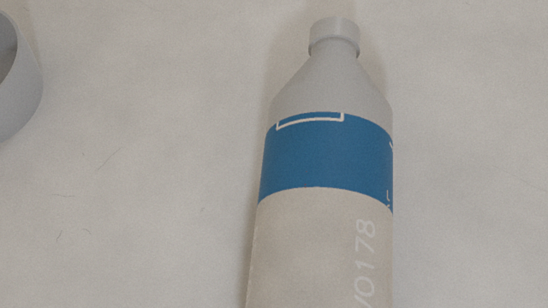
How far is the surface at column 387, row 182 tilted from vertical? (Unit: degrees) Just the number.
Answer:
22
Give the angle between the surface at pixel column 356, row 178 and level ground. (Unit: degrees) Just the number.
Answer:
29
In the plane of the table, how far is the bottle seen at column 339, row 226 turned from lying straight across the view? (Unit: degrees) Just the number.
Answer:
85
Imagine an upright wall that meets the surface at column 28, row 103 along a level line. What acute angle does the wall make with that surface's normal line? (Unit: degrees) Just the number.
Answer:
80
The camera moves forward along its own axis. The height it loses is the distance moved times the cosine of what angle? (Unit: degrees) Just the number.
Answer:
30
